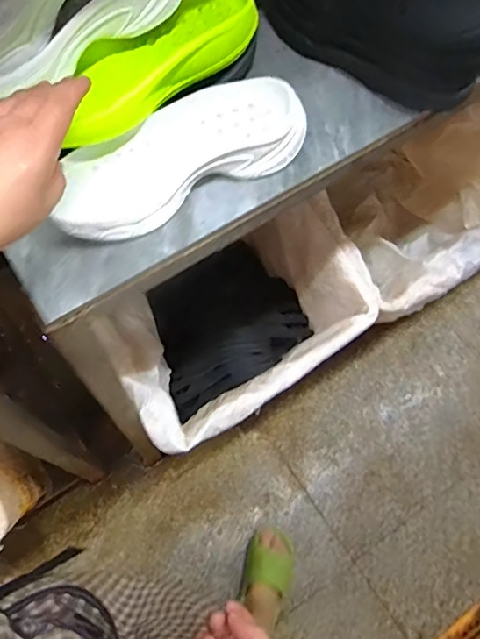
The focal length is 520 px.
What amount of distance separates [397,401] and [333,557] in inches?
16.87

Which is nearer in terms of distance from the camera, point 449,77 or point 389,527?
point 449,77

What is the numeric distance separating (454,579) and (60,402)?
41.95 inches

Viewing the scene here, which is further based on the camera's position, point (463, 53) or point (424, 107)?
point (424, 107)

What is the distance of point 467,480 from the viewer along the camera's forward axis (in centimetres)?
134.0

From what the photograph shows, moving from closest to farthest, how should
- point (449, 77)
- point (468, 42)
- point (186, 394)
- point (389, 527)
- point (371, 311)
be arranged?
1. point (468, 42)
2. point (449, 77)
3. point (371, 311)
4. point (186, 394)
5. point (389, 527)

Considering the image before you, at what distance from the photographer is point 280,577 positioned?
114.3 cm

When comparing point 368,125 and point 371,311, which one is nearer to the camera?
point 368,125

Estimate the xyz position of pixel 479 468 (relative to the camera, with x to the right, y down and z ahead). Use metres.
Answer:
(0.610, 0.381, 1.356)

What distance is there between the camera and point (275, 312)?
3.845 ft

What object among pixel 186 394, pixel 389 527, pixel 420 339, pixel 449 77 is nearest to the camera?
pixel 449 77

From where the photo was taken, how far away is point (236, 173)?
1.639 ft

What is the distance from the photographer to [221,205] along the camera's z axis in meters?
0.498

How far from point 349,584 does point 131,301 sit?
0.854 metres

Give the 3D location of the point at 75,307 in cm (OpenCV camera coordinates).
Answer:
(-14.5, -1.1, 45.3)

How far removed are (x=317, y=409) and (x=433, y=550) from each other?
42.4 centimetres

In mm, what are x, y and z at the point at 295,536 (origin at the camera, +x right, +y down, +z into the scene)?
(134, 527, 1271)

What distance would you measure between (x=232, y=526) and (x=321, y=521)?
221 mm

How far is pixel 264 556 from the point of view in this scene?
1.172 m

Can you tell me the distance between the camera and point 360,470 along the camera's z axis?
1.330 m

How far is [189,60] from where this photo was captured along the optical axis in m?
0.491

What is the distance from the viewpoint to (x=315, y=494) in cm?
131.0

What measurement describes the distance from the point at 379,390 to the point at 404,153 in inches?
23.84
